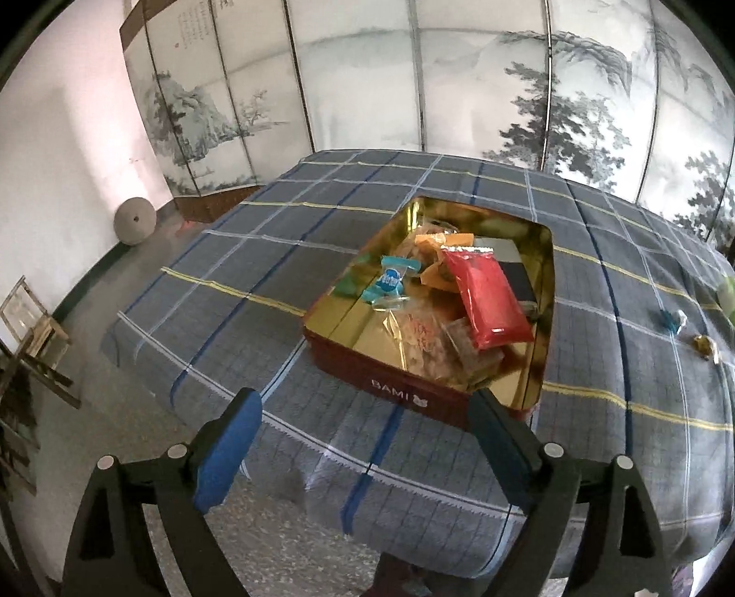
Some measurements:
is the surface at x=187, y=192 behind the surface at x=378, y=500 depth-wise
Yes or no?
Answer: Yes
How distant is the surface at x=248, y=463 from the surface at x=408, y=95? Reply in plain English.
Answer: Just about 121 cm.
Measure the surface at x=408, y=140 to the surface at x=358, y=256, straight line. Reply in plain English.
Answer: roughly 103 cm
Using depth, how far is the surface at x=187, y=192 from the surface at x=572, y=174? Reply in plain English.
Answer: I get 228 cm.
i need the depth for the surface at x=408, y=140
Reply in plain English.
Answer: It's roughly 106 cm from the lens.
Need to know the nearer one: the surface at x=408, y=95 or the surface at x=248, y=463. Reply in plain English.
Answer: Looks like the surface at x=248, y=463.
Guess how far the surface at x=572, y=174 is from the lens. Reply in plain English.
Answer: Approximately 82 cm.
